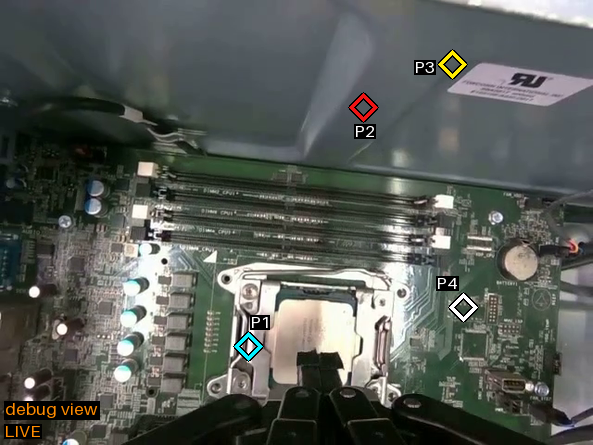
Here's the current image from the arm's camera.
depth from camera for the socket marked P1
It's roughly 19 cm from the lens.
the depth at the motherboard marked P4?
Roughly 21 cm from the viewpoint.
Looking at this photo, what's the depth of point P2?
Point P2 sits about 12 cm away.
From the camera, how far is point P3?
Roughly 9 cm from the viewpoint.
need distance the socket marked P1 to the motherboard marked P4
Estimated: 12 cm.
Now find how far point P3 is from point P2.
Roughly 3 cm.
